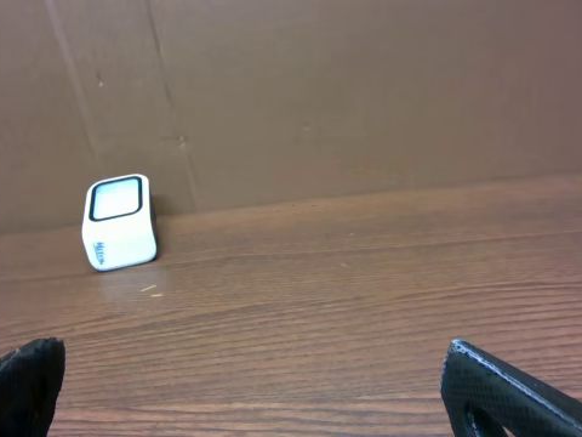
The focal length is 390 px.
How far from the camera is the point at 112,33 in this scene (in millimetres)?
525

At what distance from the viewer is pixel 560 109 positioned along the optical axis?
0.589 m

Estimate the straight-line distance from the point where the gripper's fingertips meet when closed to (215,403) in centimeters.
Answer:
24.3

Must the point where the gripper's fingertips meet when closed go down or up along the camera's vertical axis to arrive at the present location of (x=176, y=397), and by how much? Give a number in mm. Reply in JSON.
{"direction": "down", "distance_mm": 111}

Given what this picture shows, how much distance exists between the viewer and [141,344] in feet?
1.217

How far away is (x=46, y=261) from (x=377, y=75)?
54.7 cm

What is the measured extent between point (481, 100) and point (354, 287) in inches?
13.75

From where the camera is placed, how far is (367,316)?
0.380 metres

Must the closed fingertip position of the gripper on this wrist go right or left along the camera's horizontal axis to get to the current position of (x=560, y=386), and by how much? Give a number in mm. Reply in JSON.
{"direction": "right", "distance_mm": 199}

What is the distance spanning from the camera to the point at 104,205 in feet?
1.676

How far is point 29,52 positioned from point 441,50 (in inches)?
22.95

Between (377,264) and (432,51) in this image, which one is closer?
(377,264)

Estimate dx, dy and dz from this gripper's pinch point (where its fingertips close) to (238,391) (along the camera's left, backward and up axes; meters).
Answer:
(0.032, -0.218, -0.104)

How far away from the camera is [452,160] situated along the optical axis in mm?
618

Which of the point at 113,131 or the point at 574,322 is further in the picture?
the point at 113,131

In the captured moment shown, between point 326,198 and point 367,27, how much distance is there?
25.0 centimetres

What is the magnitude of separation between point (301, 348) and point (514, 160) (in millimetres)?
466

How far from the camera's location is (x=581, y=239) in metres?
0.460

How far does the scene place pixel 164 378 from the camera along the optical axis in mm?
331

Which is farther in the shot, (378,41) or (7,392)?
(378,41)

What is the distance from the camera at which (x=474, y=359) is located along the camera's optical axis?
86 millimetres

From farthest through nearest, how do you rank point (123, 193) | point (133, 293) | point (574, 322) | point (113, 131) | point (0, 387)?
point (113, 131), point (123, 193), point (133, 293), point (574, 322), point (0, 387)

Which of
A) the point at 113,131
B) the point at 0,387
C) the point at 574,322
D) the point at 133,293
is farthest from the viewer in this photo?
the point at 113,131

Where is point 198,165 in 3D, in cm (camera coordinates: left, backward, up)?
(14.8, -61.3, 8.4)

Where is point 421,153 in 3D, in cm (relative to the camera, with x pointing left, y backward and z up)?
(-19.3, -61.2, 9.7)

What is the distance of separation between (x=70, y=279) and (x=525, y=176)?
2.196ft

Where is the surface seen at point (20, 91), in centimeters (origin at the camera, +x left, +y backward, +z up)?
(41.3, -55.6, 19.4)
